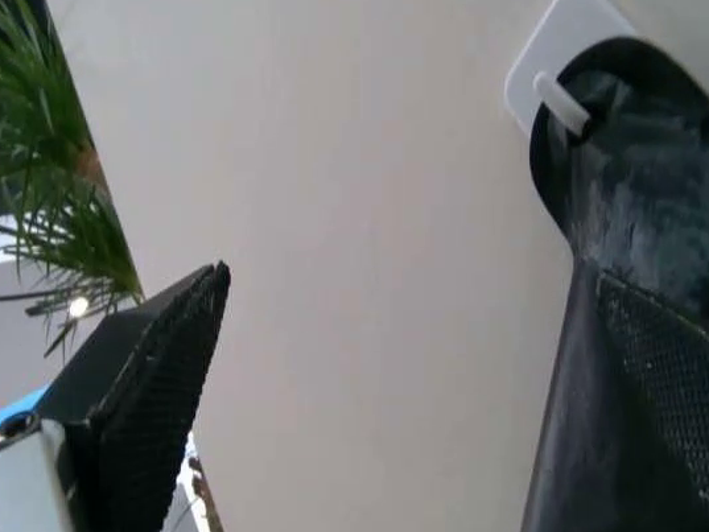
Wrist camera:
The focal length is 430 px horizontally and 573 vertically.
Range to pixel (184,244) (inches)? 20.6 inches
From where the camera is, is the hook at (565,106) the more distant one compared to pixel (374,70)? no
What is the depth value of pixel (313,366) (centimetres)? 37.1 centimetres
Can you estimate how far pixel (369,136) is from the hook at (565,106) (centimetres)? 14.7 centimetres
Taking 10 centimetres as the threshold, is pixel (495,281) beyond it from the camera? yes
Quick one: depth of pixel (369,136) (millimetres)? 290 millimetres
